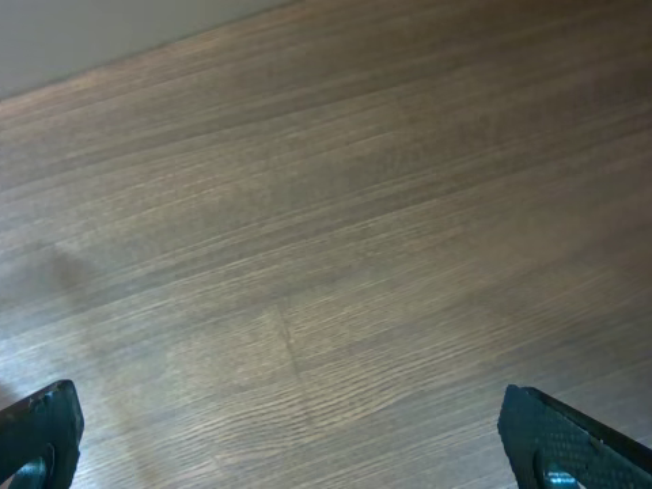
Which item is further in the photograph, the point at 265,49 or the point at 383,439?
the point at 265,49

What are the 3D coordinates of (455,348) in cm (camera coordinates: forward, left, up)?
(33.9, -9.8, -7.9)

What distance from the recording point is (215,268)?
1.163 feet

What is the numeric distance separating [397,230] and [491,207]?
83 millimetres

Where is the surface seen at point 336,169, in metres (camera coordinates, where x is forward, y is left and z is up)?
(0.387, -0.008, 0.066)

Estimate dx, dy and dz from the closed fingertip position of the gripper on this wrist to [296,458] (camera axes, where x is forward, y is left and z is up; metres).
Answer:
(0.216, 0.015, -0.117)

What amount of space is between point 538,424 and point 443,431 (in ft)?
0.852

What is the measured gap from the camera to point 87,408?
31.6 cm

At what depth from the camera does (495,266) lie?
362 mm

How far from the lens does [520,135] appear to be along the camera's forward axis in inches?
15.90

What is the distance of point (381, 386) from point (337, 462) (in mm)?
61

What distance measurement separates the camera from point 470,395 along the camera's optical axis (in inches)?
12.93

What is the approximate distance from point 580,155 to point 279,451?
35.3 cm

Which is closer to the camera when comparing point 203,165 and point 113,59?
point 203,165

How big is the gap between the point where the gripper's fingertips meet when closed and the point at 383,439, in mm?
250

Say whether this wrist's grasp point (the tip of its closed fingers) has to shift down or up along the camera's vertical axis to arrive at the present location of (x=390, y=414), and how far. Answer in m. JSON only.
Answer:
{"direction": "down", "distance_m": 0.089}

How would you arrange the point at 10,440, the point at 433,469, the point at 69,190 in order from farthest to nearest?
the point at 69,190 → the point at 433,469 → the point at 10,440

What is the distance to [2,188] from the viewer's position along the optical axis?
1.224ft

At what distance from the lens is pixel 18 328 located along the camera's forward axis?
0.333m

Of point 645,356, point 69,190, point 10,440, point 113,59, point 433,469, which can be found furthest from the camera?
point 113,59

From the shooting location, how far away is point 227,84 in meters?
0.415

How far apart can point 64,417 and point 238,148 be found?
13.03 inches

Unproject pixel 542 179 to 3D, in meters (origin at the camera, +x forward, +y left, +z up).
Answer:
(0.390, -0.186, 0.056)

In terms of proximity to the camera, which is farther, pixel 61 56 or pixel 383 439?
pixel 61 56

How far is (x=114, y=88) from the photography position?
410mm

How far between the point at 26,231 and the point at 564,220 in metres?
0.455

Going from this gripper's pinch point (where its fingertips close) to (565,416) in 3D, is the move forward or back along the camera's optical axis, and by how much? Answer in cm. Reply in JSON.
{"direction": "back", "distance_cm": 1.7}
